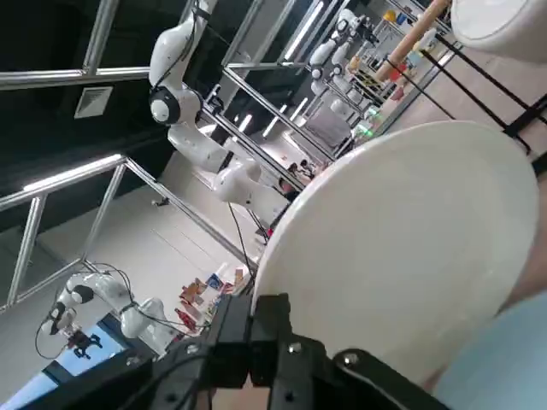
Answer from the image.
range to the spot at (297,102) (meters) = 7.07
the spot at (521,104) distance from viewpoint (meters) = 0.33
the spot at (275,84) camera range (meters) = 6.96
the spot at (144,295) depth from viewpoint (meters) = 4.71
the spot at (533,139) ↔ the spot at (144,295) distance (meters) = 5.04
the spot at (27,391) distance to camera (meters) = 3.48
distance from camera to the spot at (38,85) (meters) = 1.20
